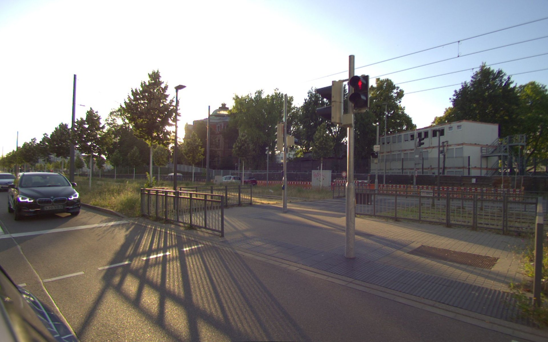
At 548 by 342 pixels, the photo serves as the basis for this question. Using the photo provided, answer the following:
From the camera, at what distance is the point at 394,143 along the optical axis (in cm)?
4551

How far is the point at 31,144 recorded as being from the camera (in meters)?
41.2

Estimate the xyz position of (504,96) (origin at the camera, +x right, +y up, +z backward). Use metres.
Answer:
(33.75, 10.36, -40.97)

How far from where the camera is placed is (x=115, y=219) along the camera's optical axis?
9.36 metres

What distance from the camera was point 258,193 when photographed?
944 inches

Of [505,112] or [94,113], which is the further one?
[505,112]

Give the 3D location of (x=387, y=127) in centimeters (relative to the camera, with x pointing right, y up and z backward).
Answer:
(2316, 821, -5624)

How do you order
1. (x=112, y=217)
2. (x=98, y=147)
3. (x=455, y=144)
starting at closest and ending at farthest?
(x=112, y=217) → (x=98, y=147) → (x=455, y=144)

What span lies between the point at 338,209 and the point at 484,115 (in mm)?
42046

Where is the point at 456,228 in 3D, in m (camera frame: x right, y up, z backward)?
(5.02, -1.52, -7.66)

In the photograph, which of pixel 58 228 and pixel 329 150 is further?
pixel 329 150

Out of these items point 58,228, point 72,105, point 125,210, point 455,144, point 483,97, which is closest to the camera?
point 58,228

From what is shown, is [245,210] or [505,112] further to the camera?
[505,112]

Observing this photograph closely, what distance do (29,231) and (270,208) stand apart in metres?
7.88

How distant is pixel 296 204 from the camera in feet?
48.5

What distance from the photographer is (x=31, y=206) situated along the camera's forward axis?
375 inches

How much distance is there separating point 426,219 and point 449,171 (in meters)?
31.8

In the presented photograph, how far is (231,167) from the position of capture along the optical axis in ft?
262

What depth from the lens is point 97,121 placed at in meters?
20.3

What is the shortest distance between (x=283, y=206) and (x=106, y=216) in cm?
712

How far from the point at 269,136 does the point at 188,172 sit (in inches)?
1011

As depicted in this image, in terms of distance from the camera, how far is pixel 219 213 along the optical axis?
34.7ft

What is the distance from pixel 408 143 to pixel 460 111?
32.6 ft
